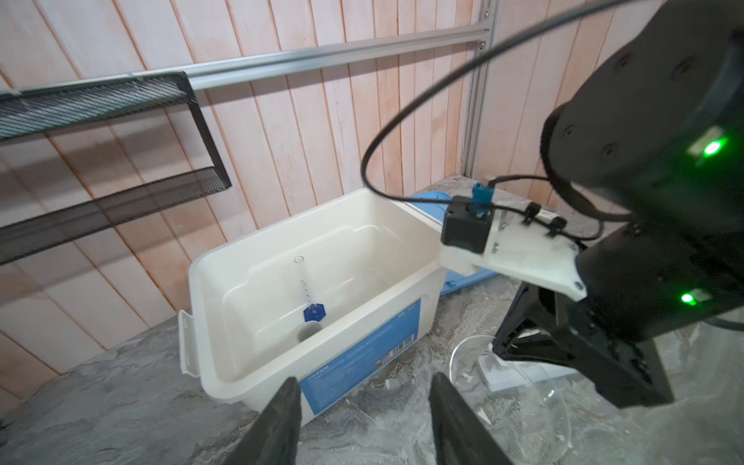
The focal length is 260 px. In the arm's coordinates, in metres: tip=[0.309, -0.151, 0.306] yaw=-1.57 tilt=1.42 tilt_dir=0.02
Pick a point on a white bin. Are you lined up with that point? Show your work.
White bin: at (365, 241)
Where the gripper would land if it went straight down: below the image
Offset right in the image ≈ -0.020 m
Offset up in the image ≈ 0.385 m
Image right, in the arm's axes = (cos(yaw), sin(yaw)) = (cos(-1.57), sin(-1.57)) = (0.001, -1.000)
Image up, in the arm's axes = (-sin(yaw), cos(yaw)) = (1.000, 0.001)
Move = offset right × image right + offset up × image up = -0.020 × (0.001, -1.000) + 0.385 × (1.000, 0.001) = (0.385, 0.020) m
New position = tip + move = (0.309, -0.151) + (0.385, 0.020) = (0.694, -0.131) m
Distance to move = √(0.385² + 0.020²) = 0.386 m
Lined up (within 0.02 m)? 0.386 ≥ 0.02, so no
